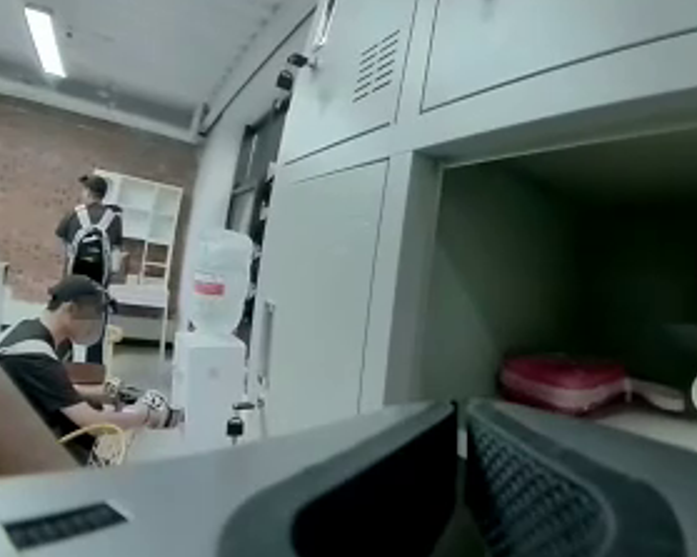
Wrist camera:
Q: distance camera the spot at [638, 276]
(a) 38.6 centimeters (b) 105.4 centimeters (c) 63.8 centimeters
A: a
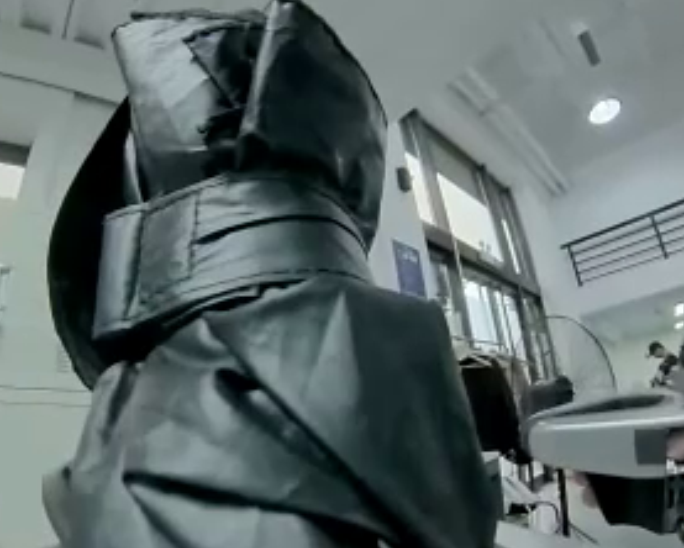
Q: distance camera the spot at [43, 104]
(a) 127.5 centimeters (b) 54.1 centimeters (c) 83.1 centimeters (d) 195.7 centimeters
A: a
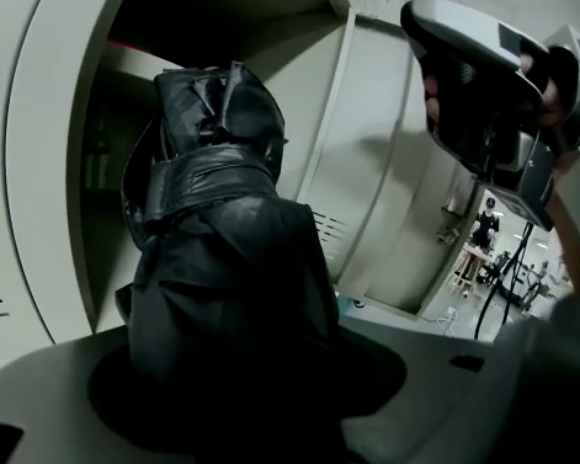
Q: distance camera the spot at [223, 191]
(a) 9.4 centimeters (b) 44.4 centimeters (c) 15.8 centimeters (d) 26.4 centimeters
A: a
